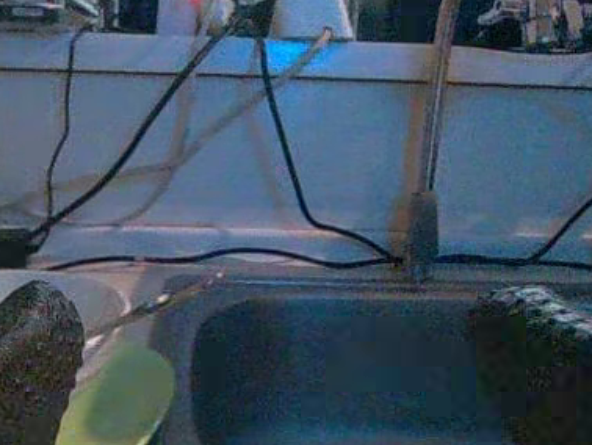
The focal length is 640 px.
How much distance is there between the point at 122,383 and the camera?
0.37 meters

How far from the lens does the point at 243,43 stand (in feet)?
2.05

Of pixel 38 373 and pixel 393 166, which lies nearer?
pixel 38 373

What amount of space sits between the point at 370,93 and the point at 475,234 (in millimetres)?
199

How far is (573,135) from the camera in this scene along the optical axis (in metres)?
0.70

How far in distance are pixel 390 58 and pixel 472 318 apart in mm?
572

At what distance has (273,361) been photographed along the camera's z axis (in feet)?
1.96

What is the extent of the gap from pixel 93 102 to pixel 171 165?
9.9 cm

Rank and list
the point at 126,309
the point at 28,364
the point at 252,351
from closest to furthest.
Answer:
the point at 28,364, the point at 126,309, the point at 252,351

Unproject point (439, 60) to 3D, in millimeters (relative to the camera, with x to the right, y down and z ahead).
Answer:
(131, -150, 615)

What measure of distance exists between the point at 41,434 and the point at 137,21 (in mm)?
652

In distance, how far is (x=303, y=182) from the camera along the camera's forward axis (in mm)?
671

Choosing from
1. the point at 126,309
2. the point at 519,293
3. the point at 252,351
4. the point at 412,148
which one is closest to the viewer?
the point at 519,293

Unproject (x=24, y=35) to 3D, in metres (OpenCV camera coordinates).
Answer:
(-0.262, -0.181, 0.596)

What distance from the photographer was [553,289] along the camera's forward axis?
655 mm

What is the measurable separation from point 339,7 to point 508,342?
0.56m

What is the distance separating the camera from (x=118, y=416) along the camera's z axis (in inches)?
13.18

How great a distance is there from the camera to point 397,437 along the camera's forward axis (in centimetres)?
63.6

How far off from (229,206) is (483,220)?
280 millimetres

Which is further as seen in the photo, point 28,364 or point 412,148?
point 412,148

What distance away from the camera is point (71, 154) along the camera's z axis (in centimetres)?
62.8

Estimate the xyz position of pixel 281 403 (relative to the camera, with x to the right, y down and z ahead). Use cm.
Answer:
(-1.5, 17.6, 60.8)

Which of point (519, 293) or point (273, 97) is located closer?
point (519, 293)
